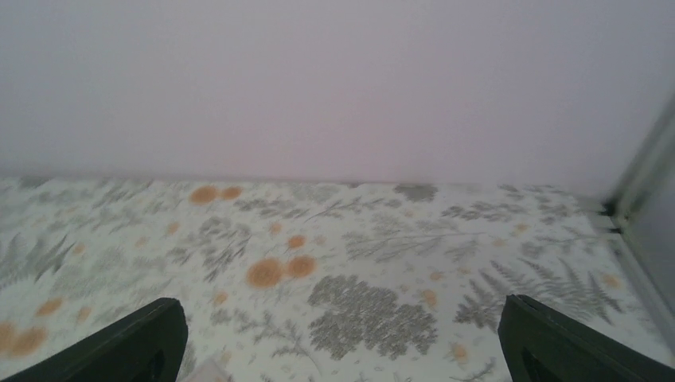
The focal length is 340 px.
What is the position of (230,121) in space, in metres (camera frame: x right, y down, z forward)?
(-0.142, -0.095, 0.446)

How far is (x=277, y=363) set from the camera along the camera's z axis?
1.002 feet

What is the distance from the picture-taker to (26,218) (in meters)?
0.483

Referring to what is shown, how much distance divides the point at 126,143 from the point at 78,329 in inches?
10.32

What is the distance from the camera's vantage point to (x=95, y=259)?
41.5 cm

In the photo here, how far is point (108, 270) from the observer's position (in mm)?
400

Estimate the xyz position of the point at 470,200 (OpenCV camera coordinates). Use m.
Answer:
(0.171, 0.008, 0.445)

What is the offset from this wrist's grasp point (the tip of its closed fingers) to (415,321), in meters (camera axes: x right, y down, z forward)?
(0.071, 0.088, 0.231)

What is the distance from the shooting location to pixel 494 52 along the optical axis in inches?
13.63

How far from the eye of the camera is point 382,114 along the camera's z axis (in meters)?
0.412

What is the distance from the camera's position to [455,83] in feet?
1.228

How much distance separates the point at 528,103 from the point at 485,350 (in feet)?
0.867

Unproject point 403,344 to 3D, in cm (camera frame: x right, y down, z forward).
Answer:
(5.9, 13.7, 31.0)

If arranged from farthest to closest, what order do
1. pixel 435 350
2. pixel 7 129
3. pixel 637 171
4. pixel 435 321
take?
pixel 7 129
pixel 637 171
pixel 435 321
pixel 435 350

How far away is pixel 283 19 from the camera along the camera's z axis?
1.150 feet

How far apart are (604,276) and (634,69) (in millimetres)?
210

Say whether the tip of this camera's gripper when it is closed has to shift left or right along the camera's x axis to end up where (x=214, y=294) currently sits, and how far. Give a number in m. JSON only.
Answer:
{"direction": "left", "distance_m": 0.136}

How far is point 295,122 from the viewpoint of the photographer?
43.4 cm

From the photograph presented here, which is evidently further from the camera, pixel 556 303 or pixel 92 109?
pixel 92 109

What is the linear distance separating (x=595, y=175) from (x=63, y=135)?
73.8 centimetres

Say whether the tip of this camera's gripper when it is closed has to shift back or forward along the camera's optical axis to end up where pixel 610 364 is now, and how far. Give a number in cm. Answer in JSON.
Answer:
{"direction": "back", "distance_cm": 3.7}

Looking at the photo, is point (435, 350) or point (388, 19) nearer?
point (435, 350)

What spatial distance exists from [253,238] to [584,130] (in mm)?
411

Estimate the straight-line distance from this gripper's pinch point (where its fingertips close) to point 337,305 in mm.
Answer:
262

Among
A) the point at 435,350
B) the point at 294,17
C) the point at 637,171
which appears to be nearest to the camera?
the point at 435,350

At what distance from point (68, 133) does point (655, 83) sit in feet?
2.403
